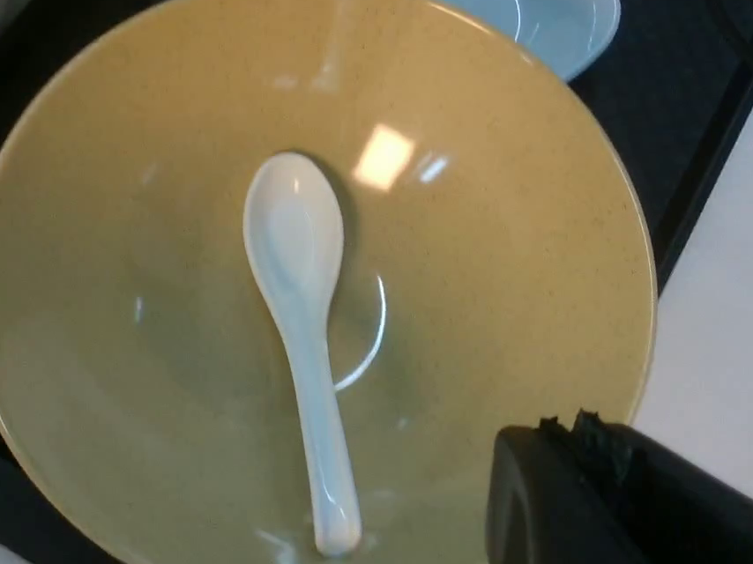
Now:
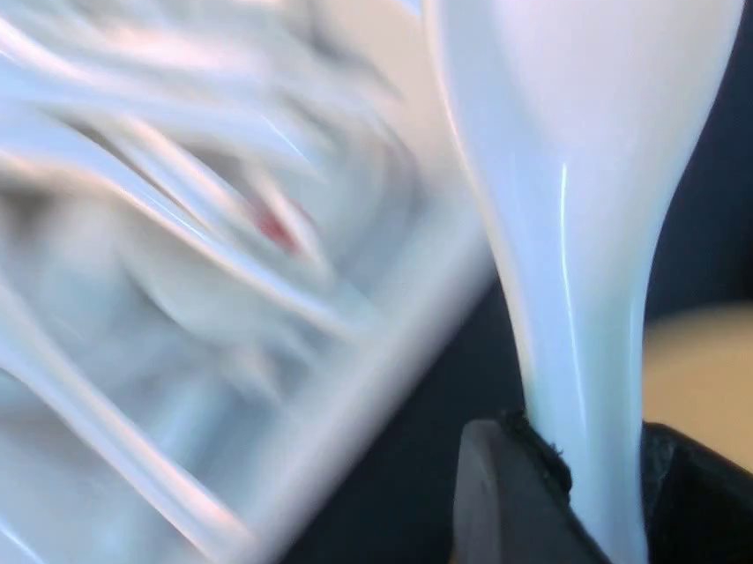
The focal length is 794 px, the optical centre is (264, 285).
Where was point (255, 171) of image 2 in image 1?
out of view
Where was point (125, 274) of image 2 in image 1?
out of view
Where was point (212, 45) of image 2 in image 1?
out of view
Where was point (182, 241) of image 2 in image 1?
out of view
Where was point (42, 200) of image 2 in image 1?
out of view
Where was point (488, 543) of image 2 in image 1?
on the gripper
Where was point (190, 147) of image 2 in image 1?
out of view
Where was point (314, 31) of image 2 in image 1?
out of view
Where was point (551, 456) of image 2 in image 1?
on the gripper
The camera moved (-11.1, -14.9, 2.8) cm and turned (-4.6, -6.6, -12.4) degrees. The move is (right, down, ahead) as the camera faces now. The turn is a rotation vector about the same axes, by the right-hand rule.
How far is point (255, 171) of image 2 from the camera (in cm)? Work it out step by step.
Match in image 1: out of view, so can't triangulate
Estimated depth ≈ 27.9 cm
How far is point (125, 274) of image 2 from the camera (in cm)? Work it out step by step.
Match in image 1: out of view, so can't triangulate
Estimated depth ≈ 27.5 cm
